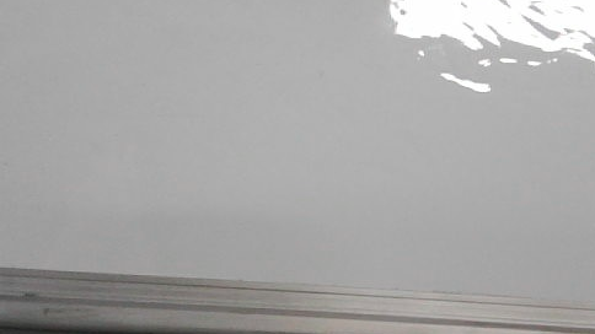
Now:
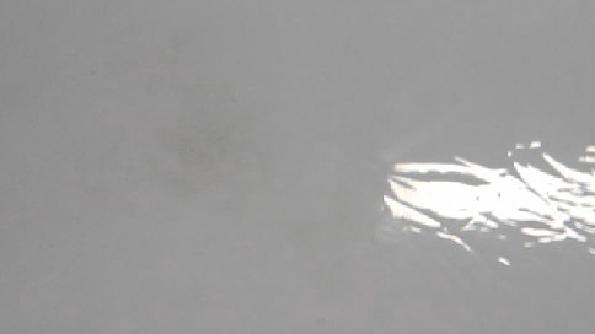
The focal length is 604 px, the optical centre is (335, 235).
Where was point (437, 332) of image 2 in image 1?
[457, 97]
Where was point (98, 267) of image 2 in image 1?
[59, 2]
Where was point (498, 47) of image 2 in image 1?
out of view
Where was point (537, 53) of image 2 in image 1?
out of view
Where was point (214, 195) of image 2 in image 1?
out of view
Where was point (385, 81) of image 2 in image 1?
out of view
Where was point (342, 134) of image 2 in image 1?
out of view
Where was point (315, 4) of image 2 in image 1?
out of view
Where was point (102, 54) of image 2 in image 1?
out of view
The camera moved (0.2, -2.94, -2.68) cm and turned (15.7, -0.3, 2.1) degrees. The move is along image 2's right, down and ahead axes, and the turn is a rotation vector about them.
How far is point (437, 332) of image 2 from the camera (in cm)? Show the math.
Same point in image 1: (457, 97)
Lens distortion: small
With the camera's turn undone = (457, 97) rotated by (-15.7, 0.3, -2.1) degrees = (455, 260)
Parallax in y = 260 − 332 = -72 px
Pixels from centre = 260 − 235 = 25 px
Depth = (focal length × move down − pixels from centre × move ahead) / parallax = (604 × (-2.94) − 25 × (-2.68)) / (-72) = (-1775.76 − (-67)) / (-72) = -1708.76 / (-72) = 23.7 cm
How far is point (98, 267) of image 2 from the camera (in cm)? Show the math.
Same point in image 1: (59, 2)
Lens distortion: small
With the camera's turn undone = (59, 2) rotated by (-15.7, 0.3, -2.1) degrees = (75, 188)
Parallax in y = 188 − 267 = -79 px
Pixels from centre = 188 − 235 = -47 px
Depth = (focal length × move down − pixels from centre × move ahead) / parallax = (604 × (-2.94) − (-47) × (-2.68)) / (-79) = (-1775.76 − 125.96) / (-79) = -1901.72 / (-79) = 24.1 cm
